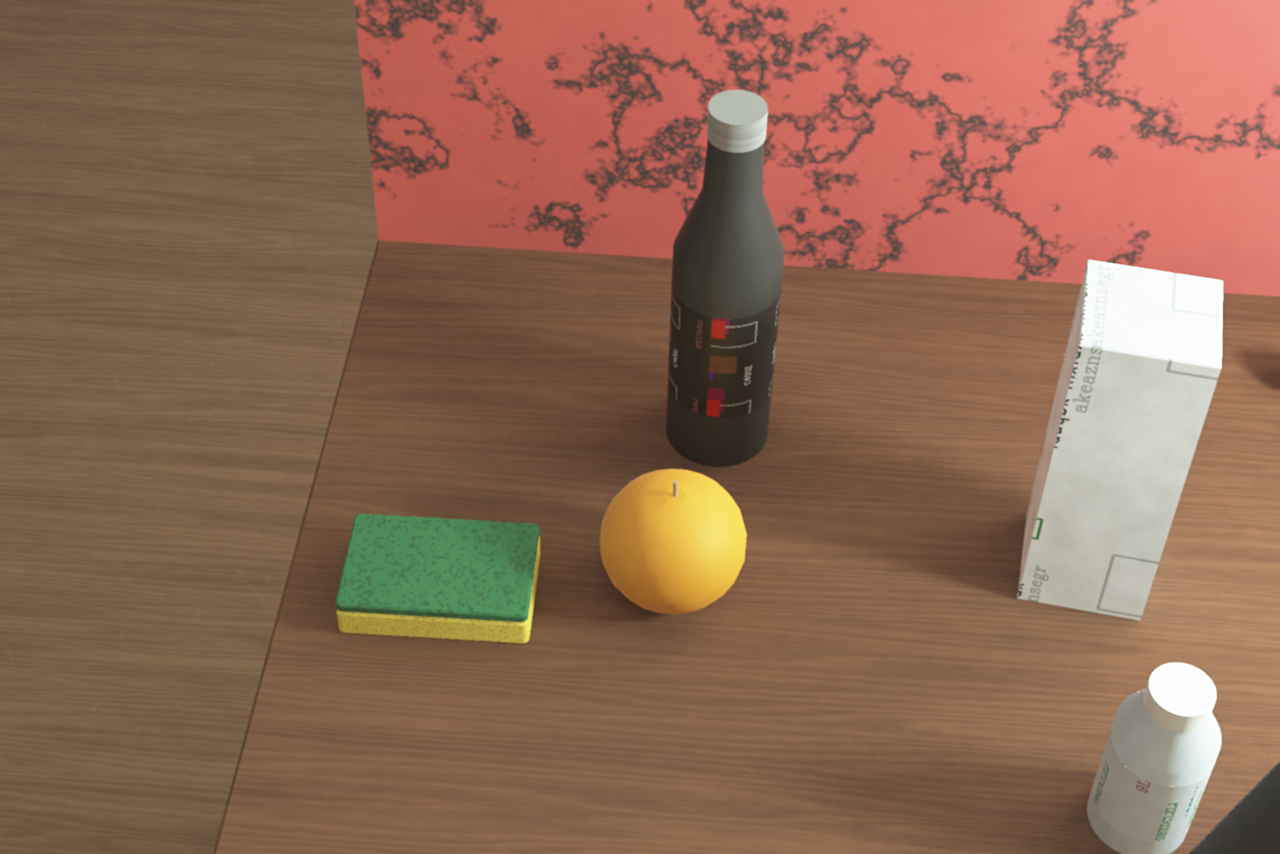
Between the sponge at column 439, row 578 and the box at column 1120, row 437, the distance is 0.357 metres.
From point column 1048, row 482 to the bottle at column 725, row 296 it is 0.193 metres.
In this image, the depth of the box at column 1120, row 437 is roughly 0.941 metres.
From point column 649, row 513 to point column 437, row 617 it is 0.125 metres.
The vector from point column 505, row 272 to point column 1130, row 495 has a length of 0.442 metres.
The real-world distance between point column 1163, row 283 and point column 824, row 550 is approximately 0.242 metres.
